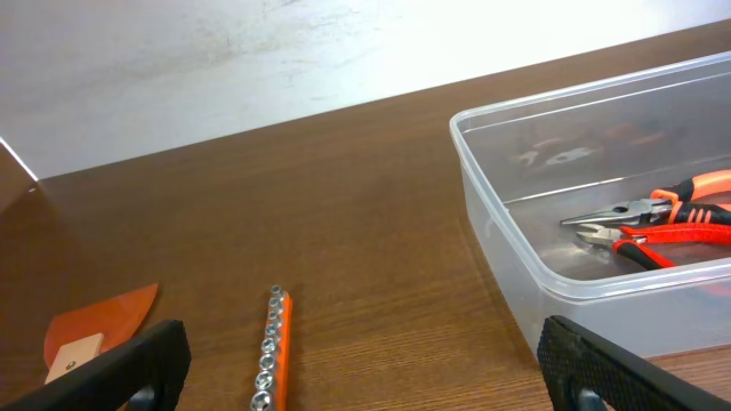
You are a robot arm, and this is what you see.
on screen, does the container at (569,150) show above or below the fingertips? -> above
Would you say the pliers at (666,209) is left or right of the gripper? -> right
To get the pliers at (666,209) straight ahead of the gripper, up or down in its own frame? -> down
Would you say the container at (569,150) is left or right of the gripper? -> right
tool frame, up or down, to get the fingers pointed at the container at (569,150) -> down
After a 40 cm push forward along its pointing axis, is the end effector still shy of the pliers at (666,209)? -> nope
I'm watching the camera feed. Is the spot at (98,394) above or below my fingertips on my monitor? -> below
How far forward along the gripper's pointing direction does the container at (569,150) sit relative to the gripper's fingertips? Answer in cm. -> 23.8 cm
